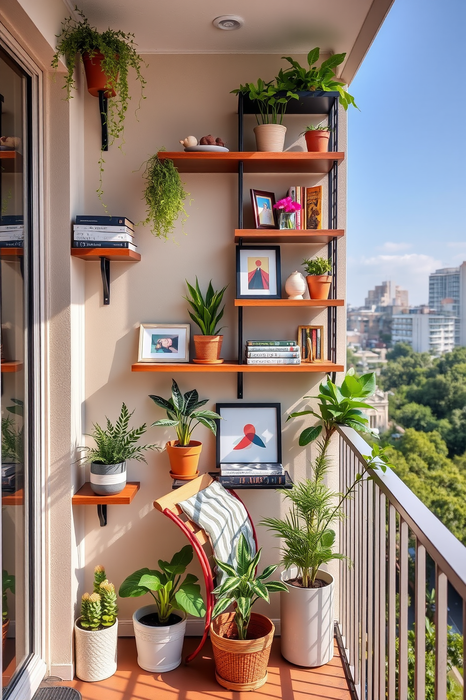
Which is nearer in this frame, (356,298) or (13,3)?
(13,3)

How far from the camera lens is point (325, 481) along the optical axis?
2.64 metres

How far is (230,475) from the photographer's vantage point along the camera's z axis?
2.46 metres

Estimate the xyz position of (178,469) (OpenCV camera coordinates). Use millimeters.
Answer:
(-246, 537, 2484)

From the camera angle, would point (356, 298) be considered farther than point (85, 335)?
Yes

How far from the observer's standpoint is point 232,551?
7.48 feet

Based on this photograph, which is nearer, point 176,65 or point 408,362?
point 176,65

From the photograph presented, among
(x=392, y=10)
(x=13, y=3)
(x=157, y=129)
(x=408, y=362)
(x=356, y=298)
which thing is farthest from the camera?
(x=356, y=298)

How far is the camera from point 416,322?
60.5 feet

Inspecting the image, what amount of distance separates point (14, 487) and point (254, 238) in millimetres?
1449

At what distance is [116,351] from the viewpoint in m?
2.61

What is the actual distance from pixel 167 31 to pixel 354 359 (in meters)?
16.8

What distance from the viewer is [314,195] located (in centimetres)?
253

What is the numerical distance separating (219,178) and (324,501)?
1531mm

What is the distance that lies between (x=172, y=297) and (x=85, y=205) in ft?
1.89

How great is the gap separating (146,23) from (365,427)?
6.26ft

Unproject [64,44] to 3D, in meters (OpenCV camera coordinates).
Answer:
(-0.65, -1.17, 2.13)

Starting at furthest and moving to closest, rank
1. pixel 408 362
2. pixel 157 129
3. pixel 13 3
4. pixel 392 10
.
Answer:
pixel 408 362 > pixel 157 129 > pixel 392 10 > pixel 13 3

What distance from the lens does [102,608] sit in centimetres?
232

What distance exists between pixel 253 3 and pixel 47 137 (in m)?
0.97

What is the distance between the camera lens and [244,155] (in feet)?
7.78

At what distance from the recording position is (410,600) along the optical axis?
45.4ft

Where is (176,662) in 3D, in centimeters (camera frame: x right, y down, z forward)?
(-24, 133, 236)
